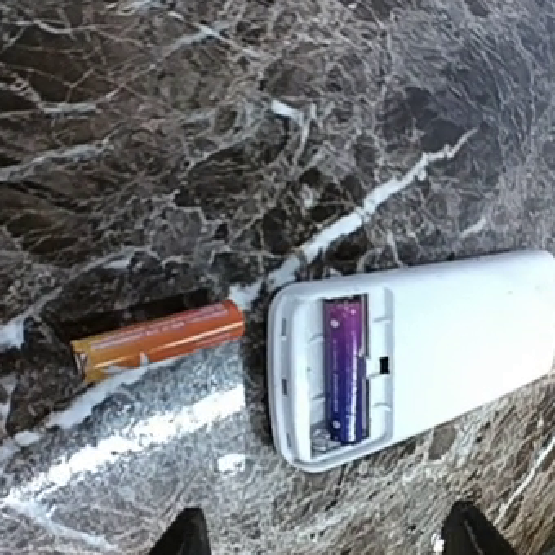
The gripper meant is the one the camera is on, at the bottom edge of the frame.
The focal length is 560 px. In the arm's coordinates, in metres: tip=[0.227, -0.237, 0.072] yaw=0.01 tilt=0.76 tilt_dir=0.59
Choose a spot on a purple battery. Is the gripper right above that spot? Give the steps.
Purple battery: pixel (346, 371)
Where the gripper would land: (186, 434)
Error right in the image ≈ 0.041 m
Error up in the image ≈ 0.015 m
Image right, in the arm's axes = (cos(yaw), sin(yaw)) = (cos(0.01), sin(0.01)) = (1.000, 0.010)
Image up, in the arm's axes = (-sin(yaw), cos(yaw)) = (-0.010, 1.000)
Move = error right × image right + error up × image up = 0.041 × (1.000, 0.010) + 0.015 × (-0.010, 1.000) = (0.041, 0.015) m
Goal = tip + move = (0.227, -0.237) + (0.041, 0.015) = (0.268, -0.222) m
Distance to move = √(0.041² + 0.015²) = 0.044 m
Lined up (within 0.02 m)? 0.044 ≥ 0.02, so no
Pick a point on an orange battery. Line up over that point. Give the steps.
Orange battery: pixel (157, 338)
Where the gripper would land: (186, 434)
Error right in the image ≈ -0.010 m
Error up in the image ≈ 0.029 m
Image right, in the arm's axes = (cos(yaw), sin(yaw)) = (cos(0.01), sin(0.01)) = (1.000, 0.010)
Image up, in the arm's axes = (-sin(yaw), cos(yaw)) = (-0.010, 1.000)
Move = error right × image right + error up × image up = -0.010 × (1.000, 0.010) + 0.029 × (-0.010, 1.000) = (-0.010, 0.029) m
Goal = tip + move = (0.227, -0.237) + (-0.010, 0.029) = (0.217, -0.208) m
Distance to move = √((-0.010)² + 0.029²) = 0.031 m
Already lined up (within 0.02 m)? 0.031 ≥ 0.02, so no
